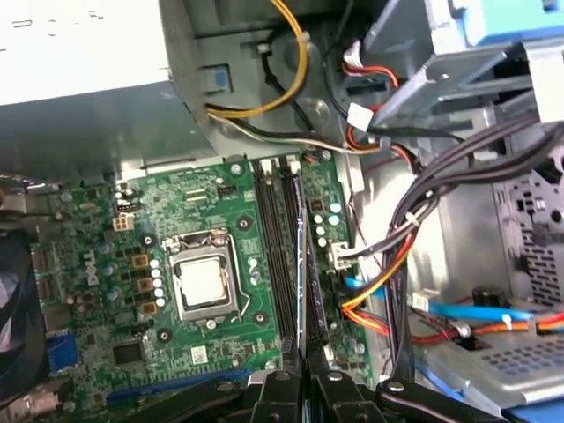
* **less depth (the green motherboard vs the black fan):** black fan
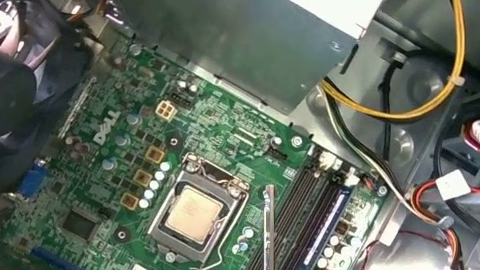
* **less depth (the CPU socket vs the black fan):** black fan
